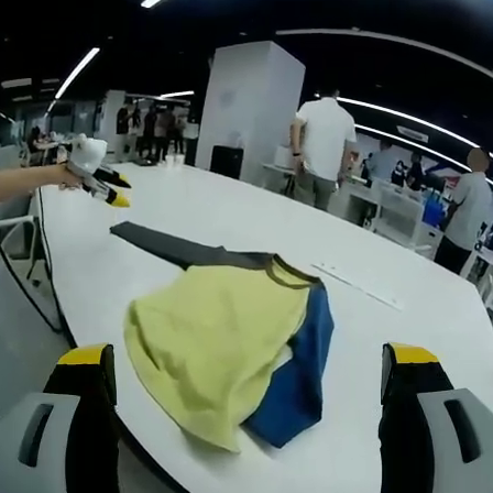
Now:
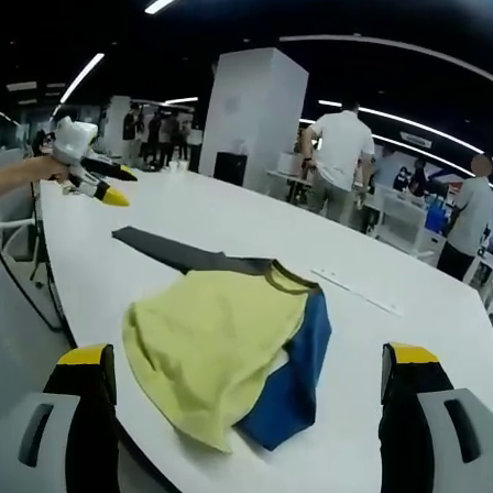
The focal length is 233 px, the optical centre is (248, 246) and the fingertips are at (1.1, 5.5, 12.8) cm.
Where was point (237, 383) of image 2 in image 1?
[243, 381]
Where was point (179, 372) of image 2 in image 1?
[184, 371]
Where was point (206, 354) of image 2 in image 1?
[210, 352]
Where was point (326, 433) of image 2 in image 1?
[330, 429]
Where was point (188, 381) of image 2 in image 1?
[193, 379]
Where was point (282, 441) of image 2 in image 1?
[290, 439]
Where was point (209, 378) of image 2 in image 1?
[214, 376]
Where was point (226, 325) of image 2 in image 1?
[229, 321]
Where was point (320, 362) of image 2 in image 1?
[324, 357]
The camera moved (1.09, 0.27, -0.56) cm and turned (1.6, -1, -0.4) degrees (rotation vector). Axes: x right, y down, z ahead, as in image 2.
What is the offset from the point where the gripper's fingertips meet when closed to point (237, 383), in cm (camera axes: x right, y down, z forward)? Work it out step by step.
Match in image 1: (243, 381)
Lens distortion: too large to triangulate
Depth by eye ≈ 24.1 cm
Right of the camera ≈ -1.3 cm
Down from the camera ≈ 16.2 cm
From the fingertips = (right, down, depth) − fingertips = (-1.3, 16.2, 24.1) − (1.1, 5.5, 12.8) = (-2.4, 10.7, 11.3) cm
Would closing now pinch that exact spot? no
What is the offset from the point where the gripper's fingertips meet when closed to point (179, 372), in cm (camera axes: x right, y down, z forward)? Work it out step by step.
Match in image 1: (184, 371)
Lens distortion: too large to triangulate
Depth by eye ≈ 26.8 cm
Right of the camera ≈ -9.1 cm
Down from the camera ≈ 16.8 cm
From the fingertips = (right, down, depth) − fingertips = (-9.1, 16.8, 26.8) − (1.1, 5.5, 12.8) = (-10.2, 11.3, 14.0) cm
Would closing now pinch that exact spot? no
